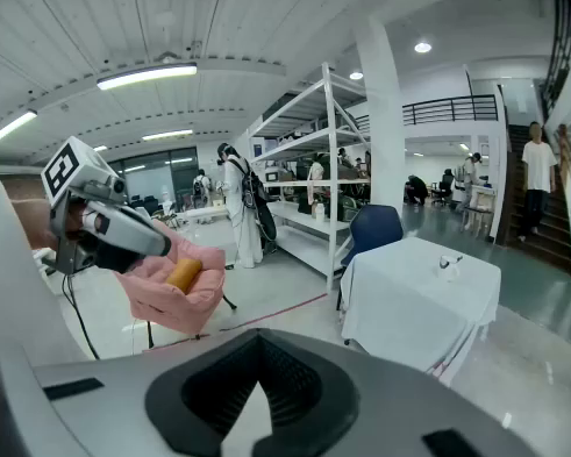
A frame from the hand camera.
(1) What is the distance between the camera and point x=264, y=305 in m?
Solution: 1.55
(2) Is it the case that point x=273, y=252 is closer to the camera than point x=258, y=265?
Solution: no
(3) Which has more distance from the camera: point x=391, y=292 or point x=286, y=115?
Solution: point x=286, y=115
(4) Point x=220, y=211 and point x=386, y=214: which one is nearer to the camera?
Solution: point x=386, y=214
